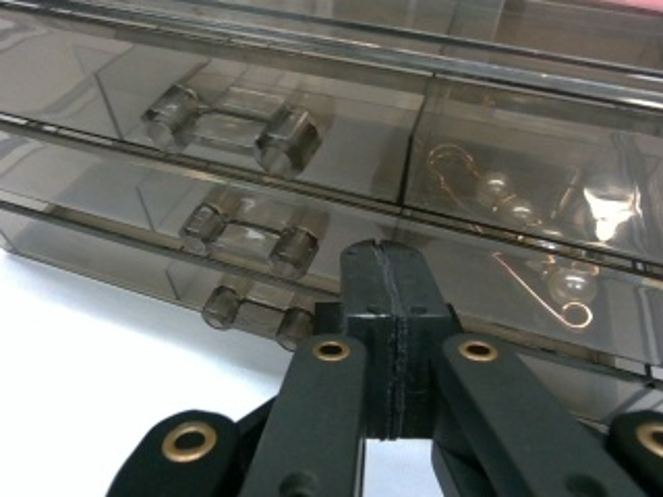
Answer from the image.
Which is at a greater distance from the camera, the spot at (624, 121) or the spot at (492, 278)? Checking the spot at (624, 121) against the spot at (492, 278), the farther from the camera turns out to be the spot at (492, 278).
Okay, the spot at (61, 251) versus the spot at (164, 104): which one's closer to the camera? Out of the spot at (61, 251) and the spot at (164, 104), closest to the camera is the spot at (164, 104).
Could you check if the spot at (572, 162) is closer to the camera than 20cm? yep
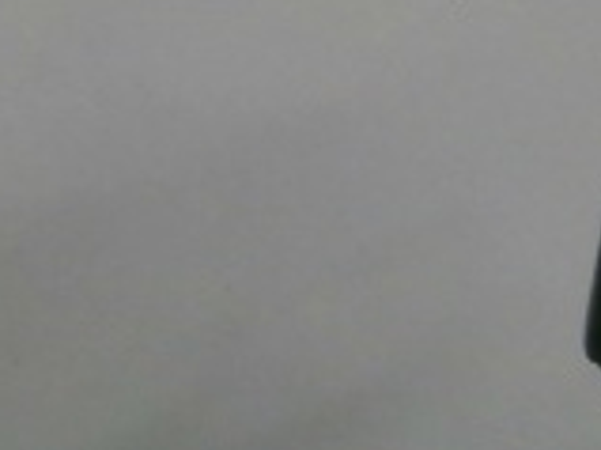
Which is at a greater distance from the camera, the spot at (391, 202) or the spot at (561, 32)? Checking the spot at (391, 202) against the spot at (561, 32), the farther from the camera turns out to be the spot at (561, 32).
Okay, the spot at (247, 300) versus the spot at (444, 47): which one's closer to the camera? Out of the spot at (247, 300) and the spot at (444, 47), closest to the camera is the spot at (247, 300).
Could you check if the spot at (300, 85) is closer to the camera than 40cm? yep
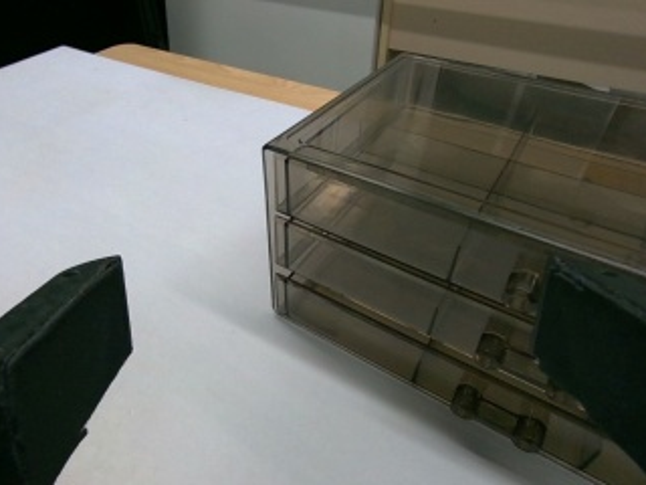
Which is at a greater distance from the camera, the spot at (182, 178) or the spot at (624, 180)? Checking the spot at (182, 178) against the spot at (624, 180), the farther from the camera turns out to be the spot at (182, 178).
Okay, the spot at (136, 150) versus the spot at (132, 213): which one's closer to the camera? Out of the spot at (136, 150) and the spot at (132, 213), closest to the camera is the spot at (132, 213).
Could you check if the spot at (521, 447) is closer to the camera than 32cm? yep
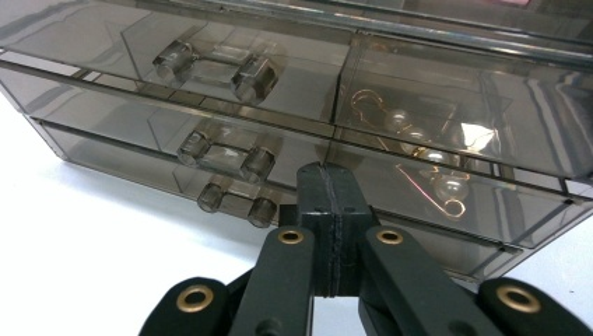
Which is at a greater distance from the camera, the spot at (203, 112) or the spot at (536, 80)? Checking the spot at (203, 112) against the spot at (536, 80), the farther from the camera turns out to be the spot at (203, 112).
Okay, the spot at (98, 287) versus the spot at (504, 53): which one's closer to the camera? Out of the spot at (98, 287) and the spot at (504, 53), closest to the camera is the spot at (504, 53).
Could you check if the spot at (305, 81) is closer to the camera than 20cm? yep
